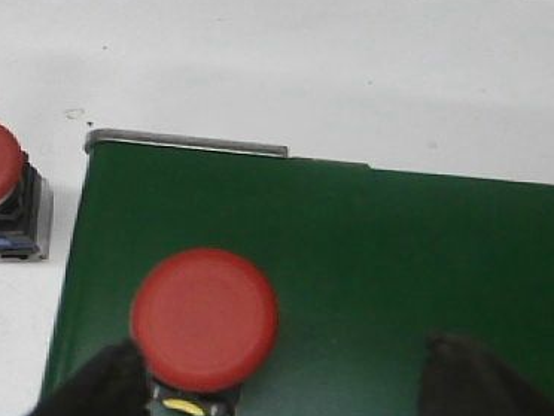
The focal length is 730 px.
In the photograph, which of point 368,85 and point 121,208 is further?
point 368,85

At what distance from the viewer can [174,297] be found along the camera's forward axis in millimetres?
209

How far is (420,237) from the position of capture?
28.0 centimetres

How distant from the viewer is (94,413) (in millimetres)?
93

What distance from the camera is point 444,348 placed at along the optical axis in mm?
114

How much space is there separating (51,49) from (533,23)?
0.256 metres

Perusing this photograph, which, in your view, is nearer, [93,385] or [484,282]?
[93,385]

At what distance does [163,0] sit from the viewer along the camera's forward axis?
39.2 cm

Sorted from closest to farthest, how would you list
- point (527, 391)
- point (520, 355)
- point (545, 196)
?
point (527, 391)
point (520, 355)
point (545, 196)

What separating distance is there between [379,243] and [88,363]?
18.2 centimetres

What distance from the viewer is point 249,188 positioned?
283 mm

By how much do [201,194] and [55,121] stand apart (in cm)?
12.1

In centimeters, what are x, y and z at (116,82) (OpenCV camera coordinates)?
(-8.1, -6.3, 37.2)

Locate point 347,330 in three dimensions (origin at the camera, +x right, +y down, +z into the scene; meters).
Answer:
(0.026, 0.045, 0.266)

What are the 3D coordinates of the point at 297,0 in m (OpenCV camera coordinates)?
(0.011, -0.112, 0.396)

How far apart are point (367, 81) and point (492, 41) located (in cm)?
7.4

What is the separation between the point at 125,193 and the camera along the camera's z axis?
279mm

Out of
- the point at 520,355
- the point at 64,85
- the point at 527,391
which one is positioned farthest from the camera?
the point at 64,85

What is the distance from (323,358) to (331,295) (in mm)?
23

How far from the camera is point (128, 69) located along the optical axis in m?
0.375

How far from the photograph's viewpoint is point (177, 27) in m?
0.386

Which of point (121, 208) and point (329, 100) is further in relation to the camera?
point (329, 100)

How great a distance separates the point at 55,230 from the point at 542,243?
215 mm
